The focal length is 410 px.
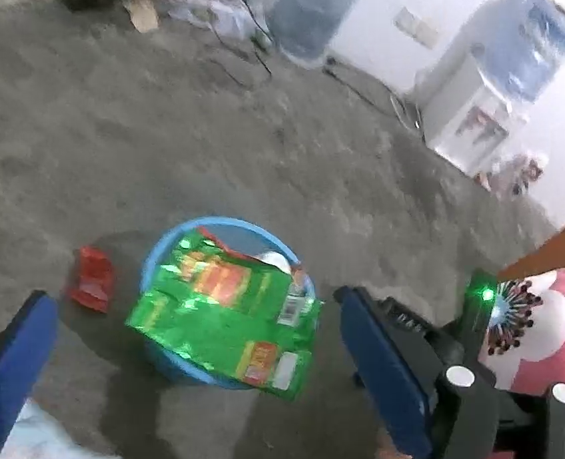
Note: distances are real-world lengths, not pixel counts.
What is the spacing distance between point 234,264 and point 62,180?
45.1cm

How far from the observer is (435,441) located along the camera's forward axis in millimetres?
70

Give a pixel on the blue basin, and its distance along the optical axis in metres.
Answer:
[198,374], 0.468 metres

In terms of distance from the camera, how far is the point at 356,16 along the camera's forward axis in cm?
141.1

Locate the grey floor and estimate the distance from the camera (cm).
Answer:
(78, 136), 80.8 cm

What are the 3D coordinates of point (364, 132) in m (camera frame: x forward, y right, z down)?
(1.326, 0.280, -0.314)

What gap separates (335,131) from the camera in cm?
125.5

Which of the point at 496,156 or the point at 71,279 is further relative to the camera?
the point at 496,156

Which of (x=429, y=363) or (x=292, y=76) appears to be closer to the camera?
(x=429, y=363)

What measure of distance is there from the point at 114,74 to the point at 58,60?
0.532ft

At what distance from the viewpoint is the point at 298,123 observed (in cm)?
118.8

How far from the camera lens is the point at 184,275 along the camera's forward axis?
20.26 inches

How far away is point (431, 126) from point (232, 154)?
2.996ft

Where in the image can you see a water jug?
(314,6)

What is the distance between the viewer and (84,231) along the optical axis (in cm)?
71.2

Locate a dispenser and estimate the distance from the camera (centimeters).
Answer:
(497, 76), 124.6 centimeters

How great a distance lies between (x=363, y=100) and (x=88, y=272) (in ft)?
3.81

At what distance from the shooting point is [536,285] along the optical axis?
0.49 meters

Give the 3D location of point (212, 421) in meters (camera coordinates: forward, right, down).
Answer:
(0.653, -0.108, 0.338)

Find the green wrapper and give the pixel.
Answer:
(232, 317)

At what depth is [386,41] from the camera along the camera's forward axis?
1.47 m

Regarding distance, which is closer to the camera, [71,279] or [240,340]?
[240,340]
